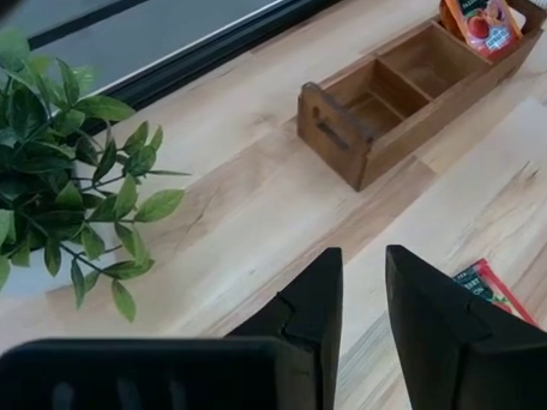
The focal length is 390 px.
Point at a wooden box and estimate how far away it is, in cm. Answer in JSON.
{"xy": [385, 103], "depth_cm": 35.6}
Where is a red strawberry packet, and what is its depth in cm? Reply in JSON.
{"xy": [476, 278], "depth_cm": 28.9}
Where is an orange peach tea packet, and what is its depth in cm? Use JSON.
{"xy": [476, 18], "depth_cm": 35.5}
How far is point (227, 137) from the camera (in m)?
0.34
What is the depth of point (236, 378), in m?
0.04
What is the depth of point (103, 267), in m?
0.22
